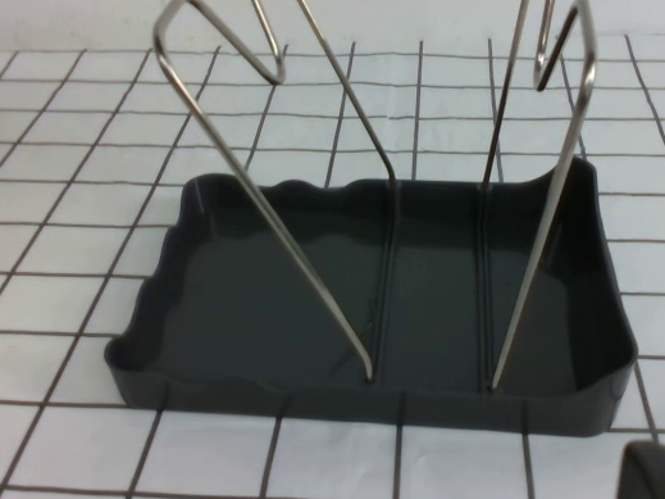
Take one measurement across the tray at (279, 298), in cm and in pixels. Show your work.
Physical size ≈ 22.0 cm
Edges: (155, 269), (621, 300)
Apparent size = √((621 - 155)² + (300 - 269)²) = 467 px
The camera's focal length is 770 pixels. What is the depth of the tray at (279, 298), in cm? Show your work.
Depth = focal length × physical size / apparent size = 770 × 22.0 / 467 = 36.3 cm
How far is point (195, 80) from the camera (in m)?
0.54
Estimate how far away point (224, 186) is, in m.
0.42
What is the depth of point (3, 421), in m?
0.32
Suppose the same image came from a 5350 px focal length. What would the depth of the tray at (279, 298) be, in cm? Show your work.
Depth = focal length × physical size / apparent size = 5350 × 22.0 / 467 = 252.0 cm
